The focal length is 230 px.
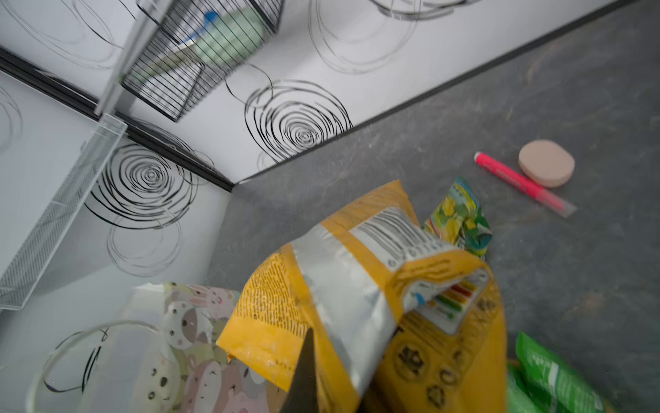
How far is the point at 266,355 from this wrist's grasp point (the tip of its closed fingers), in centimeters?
4.6

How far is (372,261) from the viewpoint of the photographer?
0.246ft

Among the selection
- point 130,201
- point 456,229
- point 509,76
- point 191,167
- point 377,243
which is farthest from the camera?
point 191,167

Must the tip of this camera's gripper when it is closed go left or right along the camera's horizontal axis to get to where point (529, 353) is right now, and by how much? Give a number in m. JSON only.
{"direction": "right", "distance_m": 0.190}

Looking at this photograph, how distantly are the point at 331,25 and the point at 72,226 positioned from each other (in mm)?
768

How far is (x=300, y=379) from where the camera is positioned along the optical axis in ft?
0.213

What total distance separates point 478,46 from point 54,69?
3.195 feet

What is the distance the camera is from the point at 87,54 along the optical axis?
53.9 centimetres

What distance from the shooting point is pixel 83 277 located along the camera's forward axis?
588 millimetres

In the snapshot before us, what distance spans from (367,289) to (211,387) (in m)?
0.268

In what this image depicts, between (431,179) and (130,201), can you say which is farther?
(130,201)

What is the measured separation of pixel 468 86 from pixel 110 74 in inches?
32.36

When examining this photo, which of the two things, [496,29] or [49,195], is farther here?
[49,195]

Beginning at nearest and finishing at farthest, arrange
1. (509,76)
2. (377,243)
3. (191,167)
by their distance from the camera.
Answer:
(377,243) → (509,76) → (191,167)

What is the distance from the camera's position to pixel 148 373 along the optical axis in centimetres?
21.3

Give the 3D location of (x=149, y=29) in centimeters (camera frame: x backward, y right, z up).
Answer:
(-43.0, -32.4, 30.5)

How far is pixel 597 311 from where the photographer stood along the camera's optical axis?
233 millimetres

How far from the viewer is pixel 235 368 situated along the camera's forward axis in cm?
27.2

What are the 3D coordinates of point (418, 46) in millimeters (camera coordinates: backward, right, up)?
(-439, 182, 281)

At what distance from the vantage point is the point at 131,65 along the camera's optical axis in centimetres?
49.0

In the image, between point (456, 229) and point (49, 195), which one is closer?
point (456, 229)

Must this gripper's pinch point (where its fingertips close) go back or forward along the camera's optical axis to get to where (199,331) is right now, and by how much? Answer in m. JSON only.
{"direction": "forward", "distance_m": 0.166}

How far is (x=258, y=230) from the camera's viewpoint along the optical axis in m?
0.667

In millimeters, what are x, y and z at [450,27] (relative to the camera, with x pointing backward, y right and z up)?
(-406, 224, 292)

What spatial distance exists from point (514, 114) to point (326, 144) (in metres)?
0.413

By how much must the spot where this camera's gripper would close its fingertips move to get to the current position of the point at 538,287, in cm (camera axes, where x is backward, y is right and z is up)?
(-17.1, 24.8, -3.7)

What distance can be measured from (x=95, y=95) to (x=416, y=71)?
844 millimetres
